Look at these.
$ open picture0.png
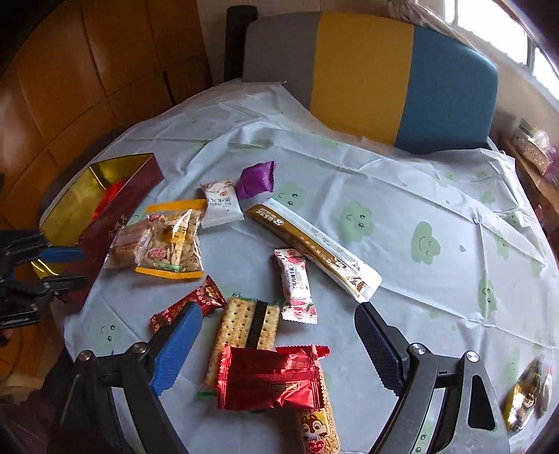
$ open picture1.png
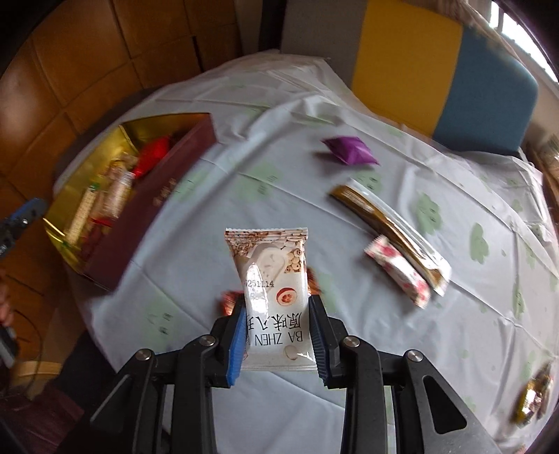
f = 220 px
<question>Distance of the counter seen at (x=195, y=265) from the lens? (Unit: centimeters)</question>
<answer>20.5</answer>
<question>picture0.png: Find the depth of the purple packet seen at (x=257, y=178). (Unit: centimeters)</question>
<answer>25.8</answer>
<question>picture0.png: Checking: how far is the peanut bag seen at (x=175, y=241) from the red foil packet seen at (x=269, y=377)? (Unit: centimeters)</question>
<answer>17.3</answer>
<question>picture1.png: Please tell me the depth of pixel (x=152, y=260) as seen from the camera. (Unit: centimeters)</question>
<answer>21.3</answer>
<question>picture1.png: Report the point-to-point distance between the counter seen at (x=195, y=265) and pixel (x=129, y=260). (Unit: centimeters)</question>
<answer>9.3</answer>
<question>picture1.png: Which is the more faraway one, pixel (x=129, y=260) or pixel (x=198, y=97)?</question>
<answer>pixel (x=198, y=97)</answer>
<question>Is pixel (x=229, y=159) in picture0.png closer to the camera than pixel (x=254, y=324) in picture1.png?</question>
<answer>no</answer>
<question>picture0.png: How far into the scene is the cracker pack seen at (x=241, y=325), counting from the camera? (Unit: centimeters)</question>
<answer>17.4</answer>
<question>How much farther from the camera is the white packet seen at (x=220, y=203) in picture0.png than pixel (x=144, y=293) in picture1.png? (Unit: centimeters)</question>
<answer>6.0</answer>
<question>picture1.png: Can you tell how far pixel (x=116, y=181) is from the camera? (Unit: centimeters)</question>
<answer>23.9</answer>
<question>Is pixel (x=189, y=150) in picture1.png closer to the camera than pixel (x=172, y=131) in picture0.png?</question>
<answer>yes</answer>
